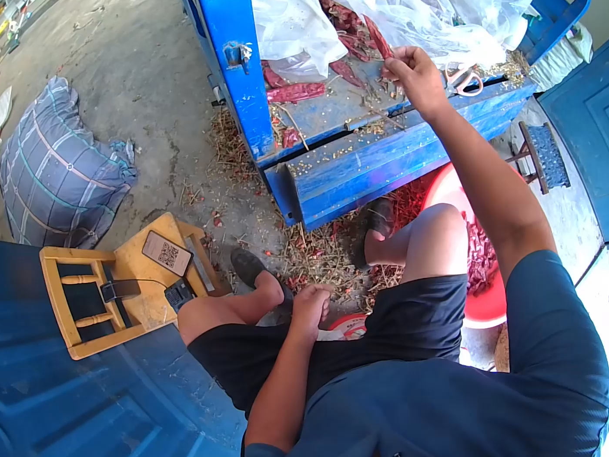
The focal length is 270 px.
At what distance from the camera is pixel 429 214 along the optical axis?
0.549 meters

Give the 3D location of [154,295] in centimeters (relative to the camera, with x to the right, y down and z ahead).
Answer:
(-43.1, 19.3, 66.3)

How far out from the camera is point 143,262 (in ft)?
2.199

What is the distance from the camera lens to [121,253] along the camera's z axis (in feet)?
2.212

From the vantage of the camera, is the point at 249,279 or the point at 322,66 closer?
the point at 322,66

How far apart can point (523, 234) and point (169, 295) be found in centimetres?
74.7

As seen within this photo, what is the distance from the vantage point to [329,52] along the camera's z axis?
327mm

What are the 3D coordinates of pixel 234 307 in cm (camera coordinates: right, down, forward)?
(-15.7, 17.7, 56.4)

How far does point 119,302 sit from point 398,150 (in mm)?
844

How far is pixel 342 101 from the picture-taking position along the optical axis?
452 millimetres

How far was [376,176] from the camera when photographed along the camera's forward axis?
60.2 cm

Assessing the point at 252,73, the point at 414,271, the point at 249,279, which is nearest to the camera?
the point at 252,73

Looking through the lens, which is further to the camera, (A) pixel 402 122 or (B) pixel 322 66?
(A) pixel 402 122

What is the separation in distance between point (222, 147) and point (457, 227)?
921 millimetres

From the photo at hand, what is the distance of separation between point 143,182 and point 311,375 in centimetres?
104.0

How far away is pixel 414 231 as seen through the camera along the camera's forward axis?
0.577 meters

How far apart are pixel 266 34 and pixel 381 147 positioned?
0.292 metres

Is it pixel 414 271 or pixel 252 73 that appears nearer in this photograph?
pixel 252 73

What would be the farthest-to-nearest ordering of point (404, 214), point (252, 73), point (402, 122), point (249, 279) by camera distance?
1. point (404, 214)
2. point (249, 279)
3. point (402, 122)
4. point (252, 73)

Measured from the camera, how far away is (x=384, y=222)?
0.951 m

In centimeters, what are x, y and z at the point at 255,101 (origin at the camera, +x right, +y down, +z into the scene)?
(-5.8, -14.4, 27.7)

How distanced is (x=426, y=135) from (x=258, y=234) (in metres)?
0.684

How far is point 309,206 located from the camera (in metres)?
0.563
